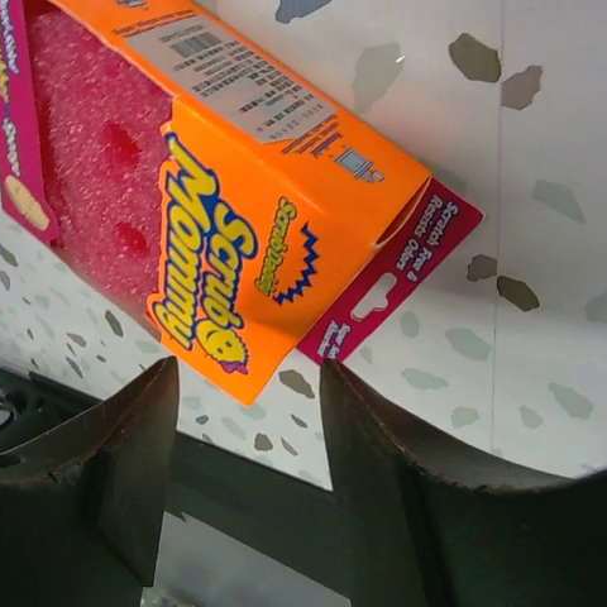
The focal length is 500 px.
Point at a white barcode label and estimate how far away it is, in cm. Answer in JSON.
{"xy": [215, 66], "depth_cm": 13.2}
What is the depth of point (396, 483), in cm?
7.1
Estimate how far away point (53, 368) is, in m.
0.41
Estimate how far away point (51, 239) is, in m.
0.20
